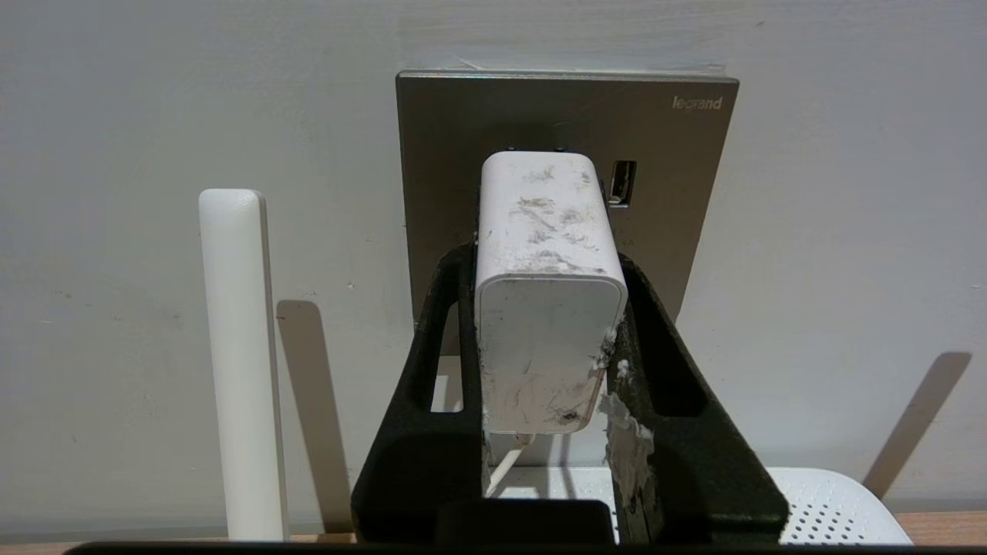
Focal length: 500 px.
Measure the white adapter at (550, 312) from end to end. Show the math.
Real span ~ 6.9 cm
Edge pixels: (550, 153), (550, 432)
Span in the image = 432 - 153 = 279 px
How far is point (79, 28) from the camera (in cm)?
11.7
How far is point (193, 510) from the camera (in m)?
0.209
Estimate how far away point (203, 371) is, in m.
0.172
